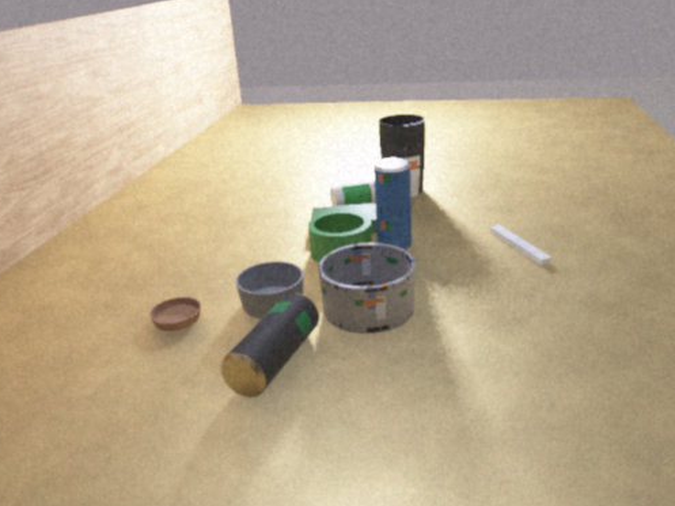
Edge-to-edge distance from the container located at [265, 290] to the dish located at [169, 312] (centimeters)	4.9
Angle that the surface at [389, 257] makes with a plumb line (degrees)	2
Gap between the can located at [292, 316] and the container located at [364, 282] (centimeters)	2.0
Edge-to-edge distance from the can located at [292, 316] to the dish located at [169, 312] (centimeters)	10.9
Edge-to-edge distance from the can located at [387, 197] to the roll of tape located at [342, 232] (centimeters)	0.8
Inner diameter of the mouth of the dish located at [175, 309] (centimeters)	6.1
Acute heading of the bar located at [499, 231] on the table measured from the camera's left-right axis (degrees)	70
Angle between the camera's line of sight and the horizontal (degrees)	26
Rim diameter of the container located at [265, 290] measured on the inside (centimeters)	8.2
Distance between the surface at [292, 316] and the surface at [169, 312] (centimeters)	20.3
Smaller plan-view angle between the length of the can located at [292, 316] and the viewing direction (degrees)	26
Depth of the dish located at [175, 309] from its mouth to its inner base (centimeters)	1.0
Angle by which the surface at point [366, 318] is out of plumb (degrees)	2
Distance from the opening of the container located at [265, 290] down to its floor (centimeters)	3.6
